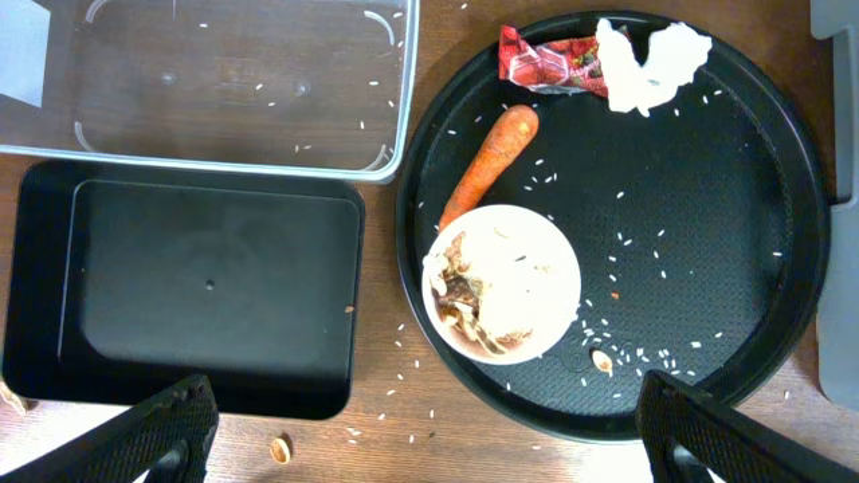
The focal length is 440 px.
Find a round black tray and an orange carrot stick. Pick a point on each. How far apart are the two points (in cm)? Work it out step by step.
Round black tray: pixel (725, 201), depth ≈ 37.8 cm
Orange carrot stick: pixel (486, 165), depth ≈ 35.6 cm
Difference in the image plane ≈ 21.4 cm
Depth difference = 37.8 − 35.6 = 2.2 cm
Distance = √(difference in the image plane² + depth difference²) = √(21.4² + 2.2²) = 21.5 cm
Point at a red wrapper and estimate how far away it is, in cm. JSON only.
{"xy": [549, 61], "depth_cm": 36.0}
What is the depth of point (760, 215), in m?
0.378
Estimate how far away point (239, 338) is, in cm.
37.6
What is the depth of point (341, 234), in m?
0.379
